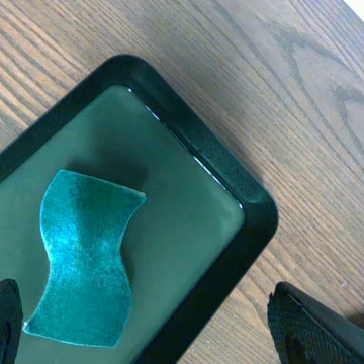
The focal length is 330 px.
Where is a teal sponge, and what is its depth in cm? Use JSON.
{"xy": [85, 257], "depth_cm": 22.7}
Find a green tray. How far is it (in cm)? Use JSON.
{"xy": [226, 182], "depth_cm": 28.8}
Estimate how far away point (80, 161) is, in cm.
26.3
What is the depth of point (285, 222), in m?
0.313
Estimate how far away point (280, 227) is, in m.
0.311
